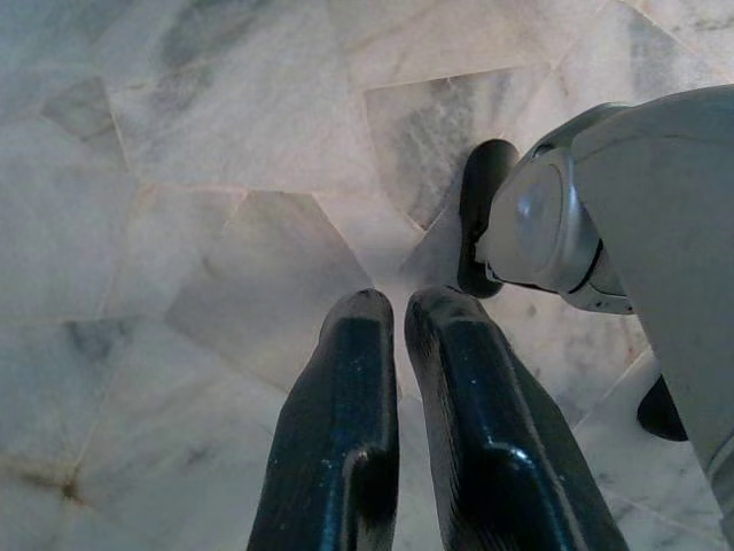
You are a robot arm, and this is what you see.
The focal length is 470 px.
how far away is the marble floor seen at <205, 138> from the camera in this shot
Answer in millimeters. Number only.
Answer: 623
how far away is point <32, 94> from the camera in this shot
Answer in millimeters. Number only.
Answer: 636
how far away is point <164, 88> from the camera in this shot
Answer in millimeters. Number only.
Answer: 620
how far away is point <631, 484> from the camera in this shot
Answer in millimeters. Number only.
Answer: 646
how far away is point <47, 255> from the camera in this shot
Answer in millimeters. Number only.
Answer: 661
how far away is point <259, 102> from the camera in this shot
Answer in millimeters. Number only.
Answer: 613
